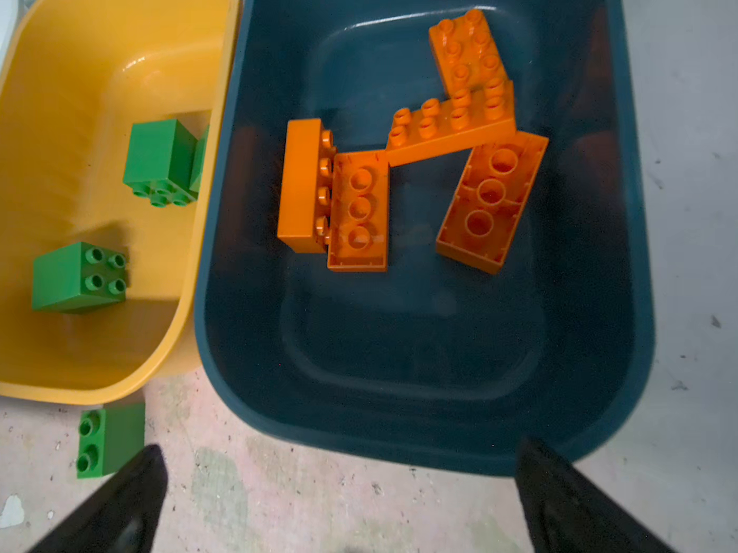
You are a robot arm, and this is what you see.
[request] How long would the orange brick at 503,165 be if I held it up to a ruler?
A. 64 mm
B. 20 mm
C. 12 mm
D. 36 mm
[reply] A
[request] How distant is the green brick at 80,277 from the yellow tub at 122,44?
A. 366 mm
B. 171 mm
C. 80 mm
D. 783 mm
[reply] B
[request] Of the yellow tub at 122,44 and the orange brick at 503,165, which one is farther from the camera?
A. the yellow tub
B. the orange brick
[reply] A
